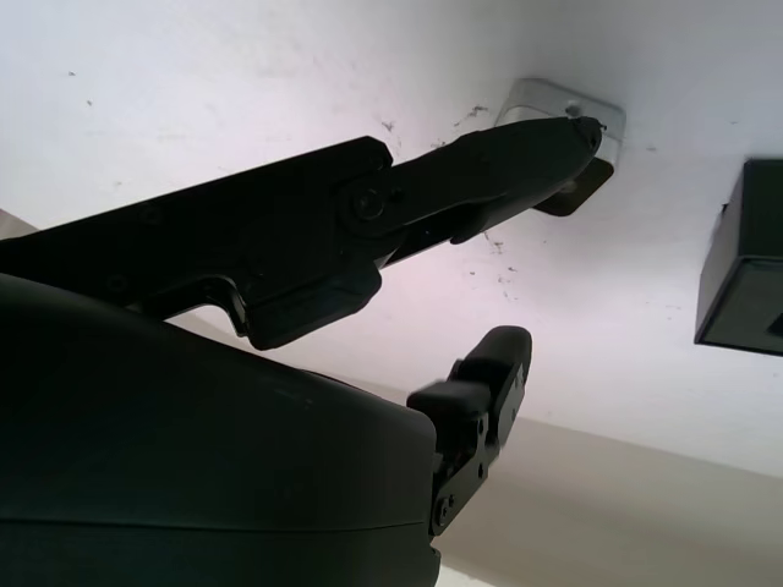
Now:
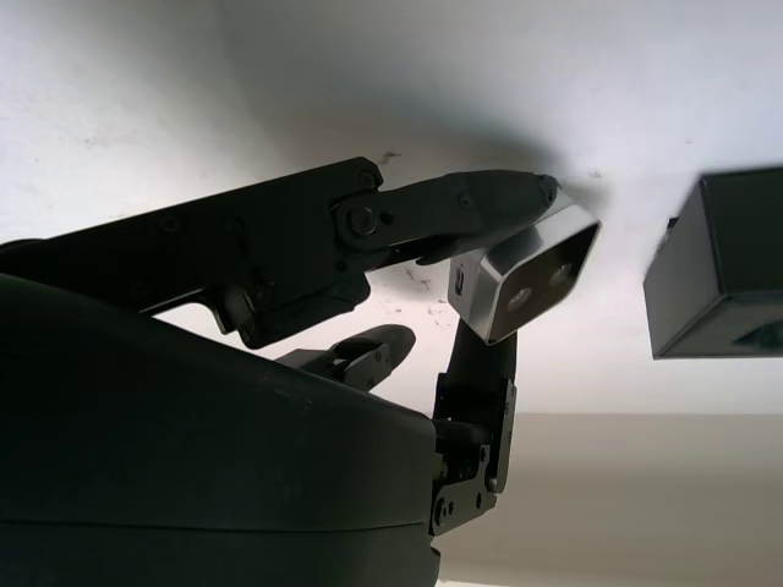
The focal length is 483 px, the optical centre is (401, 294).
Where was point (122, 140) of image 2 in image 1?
[283, 72]
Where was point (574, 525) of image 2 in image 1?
[621, 570]
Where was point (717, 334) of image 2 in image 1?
[746, 314]
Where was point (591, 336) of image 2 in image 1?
[655, 341]
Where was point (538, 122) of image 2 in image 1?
[599, 91]
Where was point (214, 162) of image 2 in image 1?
[343, 98]
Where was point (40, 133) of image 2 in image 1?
[230, 62]
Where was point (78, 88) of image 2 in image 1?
[263, 28]
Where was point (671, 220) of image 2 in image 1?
[724, 206]
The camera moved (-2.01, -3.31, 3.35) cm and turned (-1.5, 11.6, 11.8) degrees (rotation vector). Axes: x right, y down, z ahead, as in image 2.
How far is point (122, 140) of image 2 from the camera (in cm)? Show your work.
Same point in image 1: (283, 72)
Lens distortion: small
Corrected for the turn = (283, 72) rotated by (1.5, -11.6, -11.8) degrees = (120, 79)
Disparity in y = 79 - 140 = -61 px
Pixels from centre = 79 - 294 = -215 px
Depth = (focal length · move down - pixels from centre · move ahead) / disparity = (483 · (-3.31) - (-215) · 3.35) / (-61) = (-1598.73 - (-720.25)) / (-61) = -878.48 / (-61) = 14.4 cm
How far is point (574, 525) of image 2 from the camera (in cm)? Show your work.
Same point in image 1: (621, 570)
Lens distortion: small
Corrected for the turn = (621, 570) rotated by (1.5, -11.6, -11.8) degrees = (555, 497)
Disparity in y = 497 - 525 = -28 px
Pixels from centre = 497 - 294 = 203 px
Depth = (focal length · move down - pixels from centre · move ahead) / disparity = (483 · (-3.31) - 203 · 3.35) / (-28) = (-1598.73 - 680.05) / (-28) = -2278.78 / (-28) = 81.4 cm
